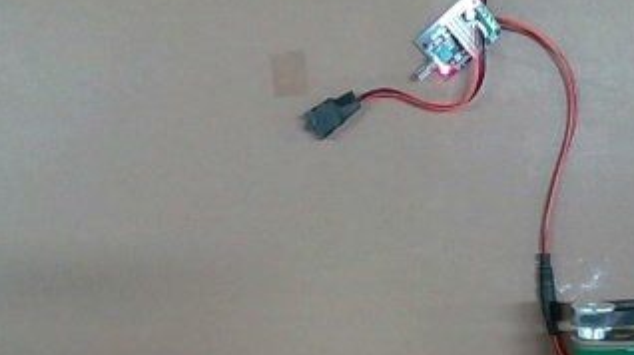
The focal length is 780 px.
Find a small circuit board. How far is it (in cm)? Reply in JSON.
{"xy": [455, 38], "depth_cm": 52.2}
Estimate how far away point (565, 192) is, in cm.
54.6
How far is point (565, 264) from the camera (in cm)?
55.5
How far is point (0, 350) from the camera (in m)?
0.570
